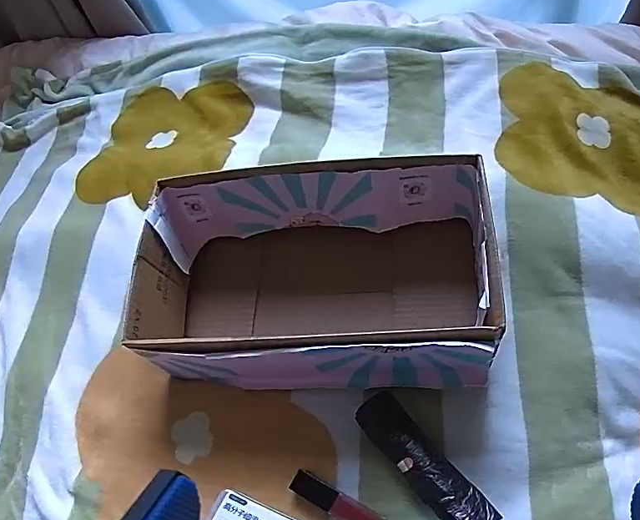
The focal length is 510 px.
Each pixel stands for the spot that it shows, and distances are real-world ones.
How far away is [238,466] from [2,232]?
0.49 m

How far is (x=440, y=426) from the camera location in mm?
390

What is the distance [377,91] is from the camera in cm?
63.6

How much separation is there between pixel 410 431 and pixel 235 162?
1.213ft

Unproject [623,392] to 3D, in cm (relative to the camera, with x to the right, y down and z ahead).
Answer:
(26.3, 11.3, 37.3)

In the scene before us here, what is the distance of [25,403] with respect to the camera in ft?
1.52

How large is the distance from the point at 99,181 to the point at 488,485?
58.9cm

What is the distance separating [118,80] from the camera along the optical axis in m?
0.79

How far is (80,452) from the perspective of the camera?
0.43m

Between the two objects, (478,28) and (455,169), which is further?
(478,28)

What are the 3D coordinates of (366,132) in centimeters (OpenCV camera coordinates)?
(5.2, -15.5, 60.0)

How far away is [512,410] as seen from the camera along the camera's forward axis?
15.18 inches

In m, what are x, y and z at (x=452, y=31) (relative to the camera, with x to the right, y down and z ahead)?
(0.178, -0.342, 0.675)

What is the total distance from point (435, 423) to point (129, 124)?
59.9 cm

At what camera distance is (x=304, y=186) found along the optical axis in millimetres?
467

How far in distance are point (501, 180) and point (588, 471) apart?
0.988 feet

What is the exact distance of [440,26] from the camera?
683 mm

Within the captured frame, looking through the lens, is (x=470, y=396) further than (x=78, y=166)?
No

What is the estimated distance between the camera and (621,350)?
391 mm

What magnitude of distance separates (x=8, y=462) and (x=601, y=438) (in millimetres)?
578

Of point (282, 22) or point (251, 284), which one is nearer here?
point (251, 284)
